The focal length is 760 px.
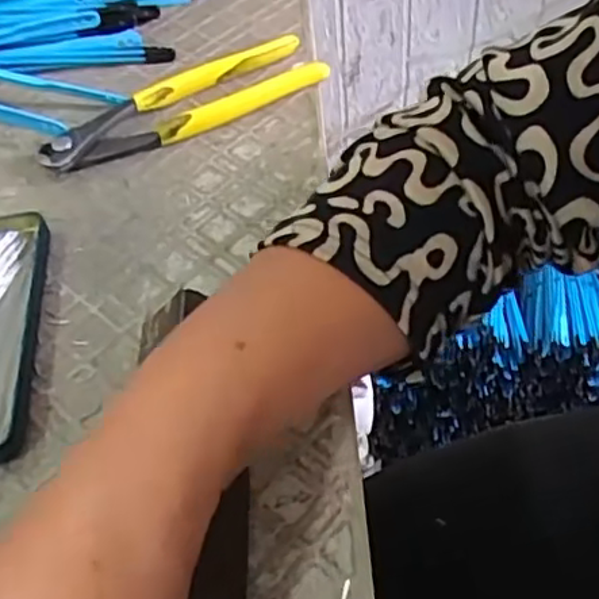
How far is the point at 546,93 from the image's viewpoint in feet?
0.886

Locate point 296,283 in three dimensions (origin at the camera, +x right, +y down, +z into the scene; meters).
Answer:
(0.000, -0.006, 0.265)

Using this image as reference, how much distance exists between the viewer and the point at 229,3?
0.506m

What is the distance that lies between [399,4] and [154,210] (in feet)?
1.848

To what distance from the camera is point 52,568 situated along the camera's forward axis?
20.7cm

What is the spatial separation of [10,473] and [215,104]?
8.41 inches

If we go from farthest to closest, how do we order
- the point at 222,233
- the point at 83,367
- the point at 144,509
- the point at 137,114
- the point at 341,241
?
the point at 137,114 → the point at 222,233 → the point at 83,367 → the point at 341,241 → the point at 144,509

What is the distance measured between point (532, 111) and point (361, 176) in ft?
0.226

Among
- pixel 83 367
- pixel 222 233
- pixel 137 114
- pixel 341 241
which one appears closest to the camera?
pixel 341 241

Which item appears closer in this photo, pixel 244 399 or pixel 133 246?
pixel 244 399

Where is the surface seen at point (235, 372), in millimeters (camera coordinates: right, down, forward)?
(-19, 22, 240)

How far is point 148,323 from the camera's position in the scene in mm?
348

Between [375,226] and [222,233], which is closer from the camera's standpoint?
[375,226]

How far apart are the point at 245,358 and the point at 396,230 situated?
7.3 centimetres

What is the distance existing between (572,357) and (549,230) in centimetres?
61.6

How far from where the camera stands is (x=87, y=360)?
0.345m

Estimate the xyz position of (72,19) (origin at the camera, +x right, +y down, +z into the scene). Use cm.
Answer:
(-13.4, -16.7, 45.7)

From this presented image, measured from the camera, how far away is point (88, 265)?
0.378m

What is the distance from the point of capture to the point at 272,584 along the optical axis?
0.280 meters

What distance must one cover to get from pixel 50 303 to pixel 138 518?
0.576 ft

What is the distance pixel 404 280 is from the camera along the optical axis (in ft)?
0.890

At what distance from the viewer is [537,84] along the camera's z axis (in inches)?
10.71

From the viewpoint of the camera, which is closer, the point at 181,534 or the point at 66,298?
the point at 181,534
